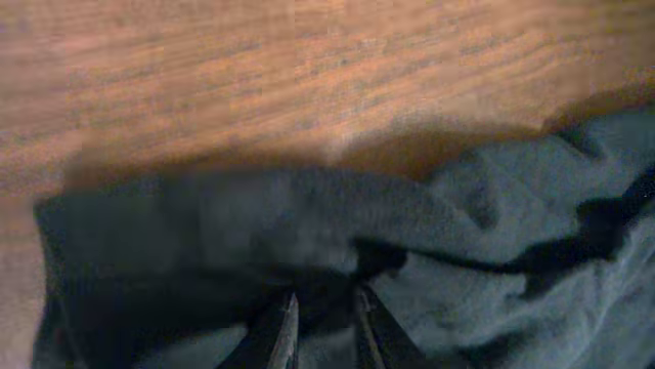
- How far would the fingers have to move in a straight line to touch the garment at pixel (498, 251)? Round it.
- 7 centimeters
